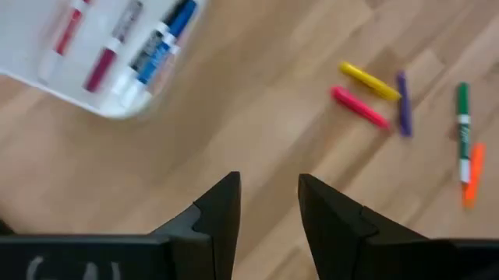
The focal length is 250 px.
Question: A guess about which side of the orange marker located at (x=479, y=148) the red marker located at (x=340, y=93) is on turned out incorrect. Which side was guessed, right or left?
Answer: right

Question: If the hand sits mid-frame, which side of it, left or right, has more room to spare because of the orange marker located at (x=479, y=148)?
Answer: left

